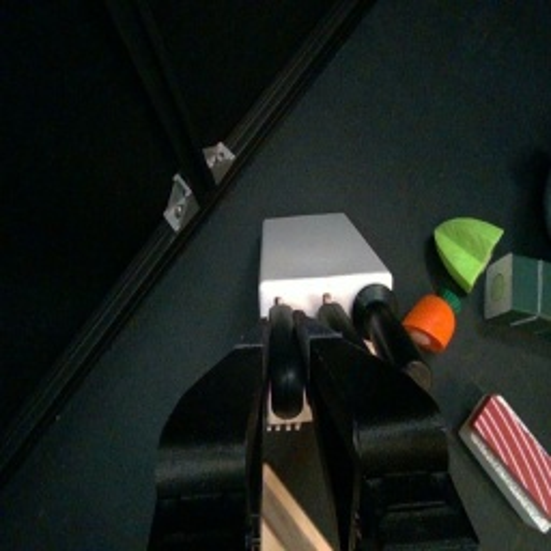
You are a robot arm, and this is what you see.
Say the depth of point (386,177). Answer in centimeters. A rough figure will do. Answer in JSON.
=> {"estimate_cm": 34}
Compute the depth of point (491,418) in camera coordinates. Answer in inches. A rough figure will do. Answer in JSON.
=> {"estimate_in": 10}
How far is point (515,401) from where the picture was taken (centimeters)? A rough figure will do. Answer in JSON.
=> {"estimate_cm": 29}
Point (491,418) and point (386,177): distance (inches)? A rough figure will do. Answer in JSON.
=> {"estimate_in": 7}
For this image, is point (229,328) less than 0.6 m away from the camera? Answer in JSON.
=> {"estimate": true}
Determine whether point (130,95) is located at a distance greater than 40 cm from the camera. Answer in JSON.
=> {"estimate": false}
